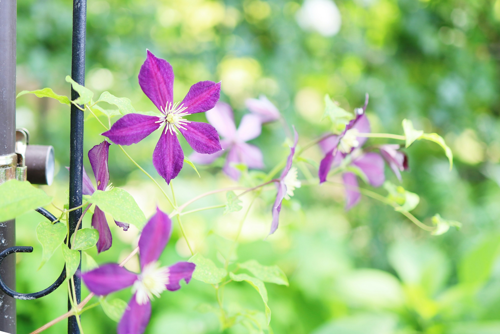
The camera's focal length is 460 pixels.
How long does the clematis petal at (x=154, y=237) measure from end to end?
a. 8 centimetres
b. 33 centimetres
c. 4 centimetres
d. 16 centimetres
c
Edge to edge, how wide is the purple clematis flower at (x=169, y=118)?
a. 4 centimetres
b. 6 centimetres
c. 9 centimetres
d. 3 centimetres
c
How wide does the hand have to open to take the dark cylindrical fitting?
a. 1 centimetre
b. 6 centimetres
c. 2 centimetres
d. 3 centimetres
d
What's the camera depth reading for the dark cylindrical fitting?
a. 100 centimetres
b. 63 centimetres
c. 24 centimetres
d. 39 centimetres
d
